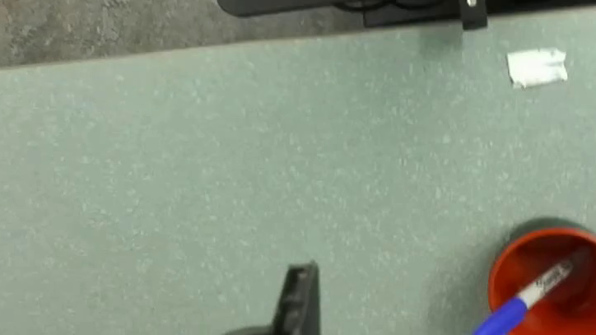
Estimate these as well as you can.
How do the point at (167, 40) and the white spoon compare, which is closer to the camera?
not in frame
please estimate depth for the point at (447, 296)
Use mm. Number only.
482
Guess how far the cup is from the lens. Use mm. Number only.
399
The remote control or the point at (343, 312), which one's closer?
remote control not found
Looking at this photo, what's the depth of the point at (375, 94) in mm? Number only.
484
